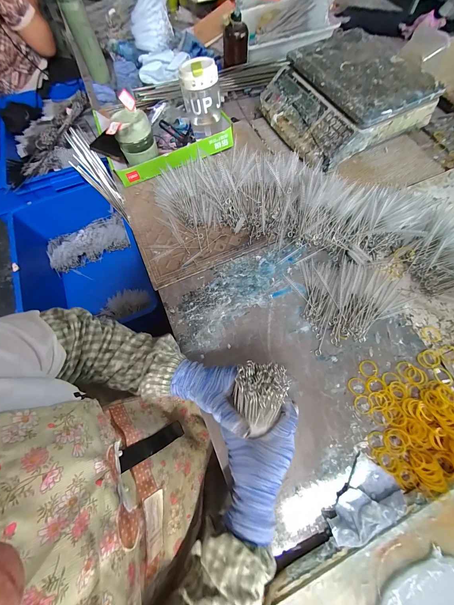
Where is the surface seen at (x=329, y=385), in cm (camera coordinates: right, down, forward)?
(17.6, 14.2, 41.4)

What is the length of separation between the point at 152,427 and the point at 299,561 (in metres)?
0.26

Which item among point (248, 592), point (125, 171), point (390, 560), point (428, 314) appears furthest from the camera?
point (125, 171)

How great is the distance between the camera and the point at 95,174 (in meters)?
0.84

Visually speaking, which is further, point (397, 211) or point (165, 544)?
point (397, 211)

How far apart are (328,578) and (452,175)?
2.723ft

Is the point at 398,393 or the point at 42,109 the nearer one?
the point at 398,393

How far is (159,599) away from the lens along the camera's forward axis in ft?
0.98

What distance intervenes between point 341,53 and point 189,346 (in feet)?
2.62

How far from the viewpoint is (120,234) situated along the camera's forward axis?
1.08 m

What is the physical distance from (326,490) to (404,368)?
0.24 metres

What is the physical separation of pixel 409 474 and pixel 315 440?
0.459ft

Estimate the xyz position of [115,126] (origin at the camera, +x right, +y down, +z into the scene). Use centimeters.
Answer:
(-22.7, -35.6, 48.0)

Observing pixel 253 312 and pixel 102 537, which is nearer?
pixel 102 537

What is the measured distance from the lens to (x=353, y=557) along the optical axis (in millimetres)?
311

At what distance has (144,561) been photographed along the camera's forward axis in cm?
27.8

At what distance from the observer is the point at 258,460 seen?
30.7 centimetres

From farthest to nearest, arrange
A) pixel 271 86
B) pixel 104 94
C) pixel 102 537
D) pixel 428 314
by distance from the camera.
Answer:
pixel 104 94, pixel 271 86, pixel 428 314, pixel 102 537

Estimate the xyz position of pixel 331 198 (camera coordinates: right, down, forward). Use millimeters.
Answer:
(198, -198, 455)

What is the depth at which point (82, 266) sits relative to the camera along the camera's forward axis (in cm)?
111.7

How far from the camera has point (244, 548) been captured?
10.45 inches

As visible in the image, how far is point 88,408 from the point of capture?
27.4 cm

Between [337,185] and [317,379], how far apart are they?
0.35 m
